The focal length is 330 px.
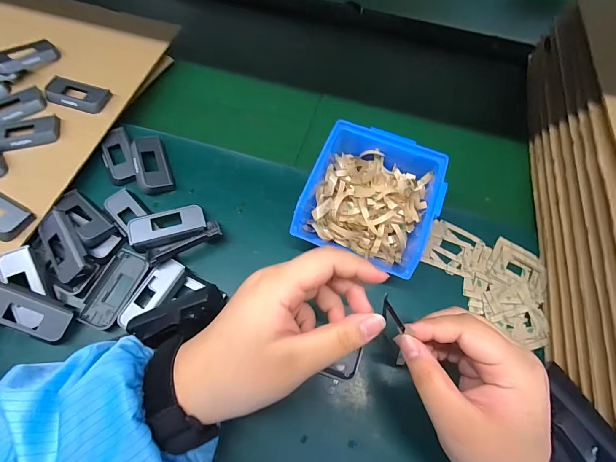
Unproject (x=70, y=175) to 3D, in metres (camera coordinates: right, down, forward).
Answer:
(-0.256, -0.060, 0.351)

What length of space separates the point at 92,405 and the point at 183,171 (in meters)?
0.25

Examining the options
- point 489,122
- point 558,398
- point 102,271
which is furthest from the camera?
point 489,122

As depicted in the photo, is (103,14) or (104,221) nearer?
(104,221)

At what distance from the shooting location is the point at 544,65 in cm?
44.1

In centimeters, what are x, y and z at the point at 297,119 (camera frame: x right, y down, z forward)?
(-1.5, -15.7, 45.6)

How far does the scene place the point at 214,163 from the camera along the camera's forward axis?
379 mm

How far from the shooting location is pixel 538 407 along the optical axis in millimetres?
193

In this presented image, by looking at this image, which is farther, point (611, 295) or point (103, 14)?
point (103, 14)

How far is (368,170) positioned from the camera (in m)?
0.34

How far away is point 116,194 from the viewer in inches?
13.99

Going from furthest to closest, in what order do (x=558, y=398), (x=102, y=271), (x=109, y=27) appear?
(x=109, y=27)
(x=102, y=271)
(x=558, y=398)

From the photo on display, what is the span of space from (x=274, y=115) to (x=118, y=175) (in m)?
0.21

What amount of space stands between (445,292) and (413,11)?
56.8cm

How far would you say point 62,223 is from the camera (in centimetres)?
32.1

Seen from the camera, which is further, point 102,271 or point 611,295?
point 102,271

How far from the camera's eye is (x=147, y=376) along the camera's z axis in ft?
0.68

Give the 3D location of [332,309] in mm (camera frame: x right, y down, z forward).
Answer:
(19, 59, 244)

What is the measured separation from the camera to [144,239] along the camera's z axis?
0.33 m

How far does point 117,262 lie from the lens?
1.078 feet

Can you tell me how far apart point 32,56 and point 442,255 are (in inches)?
21.30

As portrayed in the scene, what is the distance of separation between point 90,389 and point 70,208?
0.742 feet

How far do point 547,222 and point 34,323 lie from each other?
1.706ft
